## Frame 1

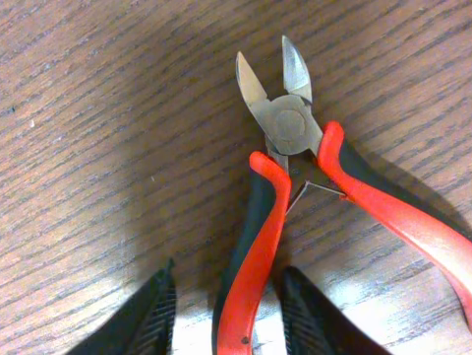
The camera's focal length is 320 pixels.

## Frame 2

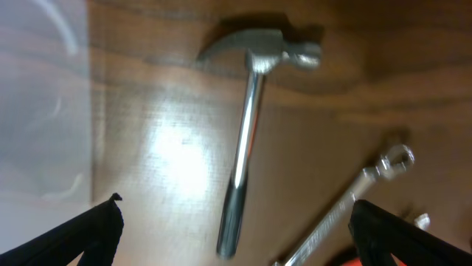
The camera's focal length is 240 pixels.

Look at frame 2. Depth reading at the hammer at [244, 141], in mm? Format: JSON {"estimate_mm": 164}
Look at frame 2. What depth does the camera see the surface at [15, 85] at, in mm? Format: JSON {"estimate_mm": 148}
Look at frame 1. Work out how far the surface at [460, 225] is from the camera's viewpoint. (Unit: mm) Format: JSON {"estimate_mm": 91}
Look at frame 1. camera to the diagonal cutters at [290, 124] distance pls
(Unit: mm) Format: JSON {"estimate_mm": 83}
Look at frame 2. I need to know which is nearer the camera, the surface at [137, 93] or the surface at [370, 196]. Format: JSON {"estimate": "surface at [137, 93]"}
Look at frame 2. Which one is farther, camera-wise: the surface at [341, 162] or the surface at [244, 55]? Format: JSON {"estimate": "surface at [341, 162]"}
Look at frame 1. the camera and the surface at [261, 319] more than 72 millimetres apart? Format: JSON {"estimate": true}
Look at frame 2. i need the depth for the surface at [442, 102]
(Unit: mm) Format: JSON {"estimate_mm": 151}
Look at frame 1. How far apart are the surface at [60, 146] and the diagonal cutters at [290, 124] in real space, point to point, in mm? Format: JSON {"estimate_mm": 68}
